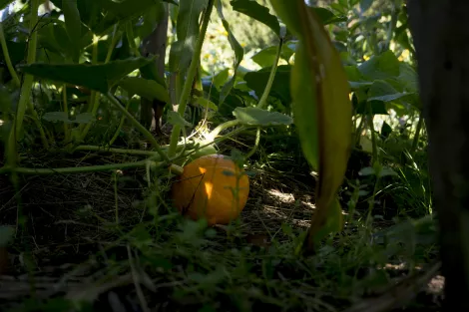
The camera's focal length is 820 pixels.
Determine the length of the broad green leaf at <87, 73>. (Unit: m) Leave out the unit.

0.26

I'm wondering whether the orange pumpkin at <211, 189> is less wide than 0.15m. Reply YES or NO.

NO

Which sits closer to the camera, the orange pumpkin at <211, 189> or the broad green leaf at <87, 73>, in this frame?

broad green leaf

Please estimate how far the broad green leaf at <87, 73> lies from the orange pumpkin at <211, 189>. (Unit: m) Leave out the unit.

0.51

